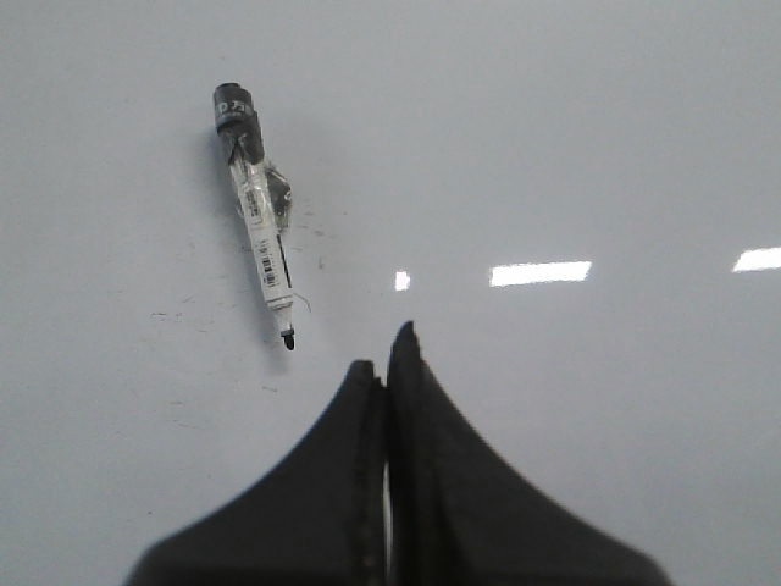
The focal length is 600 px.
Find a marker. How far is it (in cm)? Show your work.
Position in the image: (261, 188)
Edges: (232, 84), (292, 301)
Apparent size = sqrt((292 - 232)^2 + (301 - 84)^2) = 225 px
True size ≈ 11.4 cm
Distance = focal length * true size / apparent size = 600 * 11.4 / 225 = 30.4 cm
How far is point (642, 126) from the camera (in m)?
0.340
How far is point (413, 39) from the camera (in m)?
0.341
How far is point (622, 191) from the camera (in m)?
0.337
